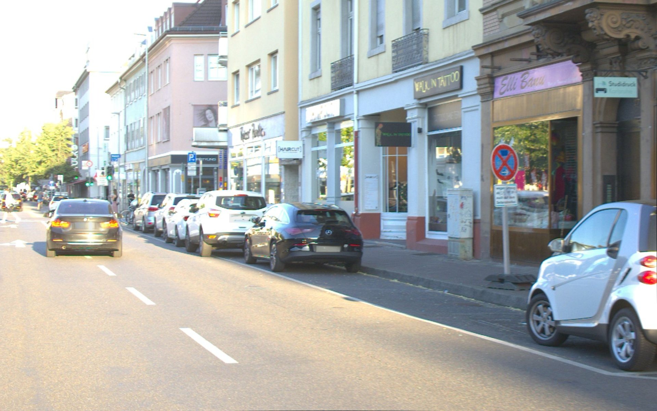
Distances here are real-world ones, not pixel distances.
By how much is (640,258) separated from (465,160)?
19971 millimetres

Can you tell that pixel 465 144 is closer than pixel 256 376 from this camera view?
No

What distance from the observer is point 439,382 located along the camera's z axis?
9.91m

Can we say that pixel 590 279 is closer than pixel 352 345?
Yes

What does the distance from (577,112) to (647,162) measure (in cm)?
188

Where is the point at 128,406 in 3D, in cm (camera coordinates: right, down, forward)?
(-146, 150, 864)

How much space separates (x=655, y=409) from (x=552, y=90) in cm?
1365

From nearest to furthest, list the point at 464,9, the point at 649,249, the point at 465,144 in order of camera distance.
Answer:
the point at 649,249 < the point at 464,9 < the point at 465,144

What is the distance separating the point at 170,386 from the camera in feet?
31.0

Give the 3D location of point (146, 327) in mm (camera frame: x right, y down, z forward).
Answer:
(-2084, 1455, 13623)

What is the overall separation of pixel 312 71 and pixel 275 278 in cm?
1878

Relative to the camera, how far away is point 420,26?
2963cm

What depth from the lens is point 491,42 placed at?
982 inches

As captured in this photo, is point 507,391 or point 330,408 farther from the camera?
point 507,391

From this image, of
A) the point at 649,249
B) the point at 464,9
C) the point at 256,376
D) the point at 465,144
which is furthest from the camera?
the point at 465,144

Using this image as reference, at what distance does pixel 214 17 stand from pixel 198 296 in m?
56.2

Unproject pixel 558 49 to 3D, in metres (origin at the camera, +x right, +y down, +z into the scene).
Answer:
(3.92, -2.54, 19.82)

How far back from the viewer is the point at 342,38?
36381 mm

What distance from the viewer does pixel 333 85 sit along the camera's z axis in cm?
3738

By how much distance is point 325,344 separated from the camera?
12682 mm

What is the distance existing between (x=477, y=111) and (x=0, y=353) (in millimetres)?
16042

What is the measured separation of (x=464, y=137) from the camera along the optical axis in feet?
101

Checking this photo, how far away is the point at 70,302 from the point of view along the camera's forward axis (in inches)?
651
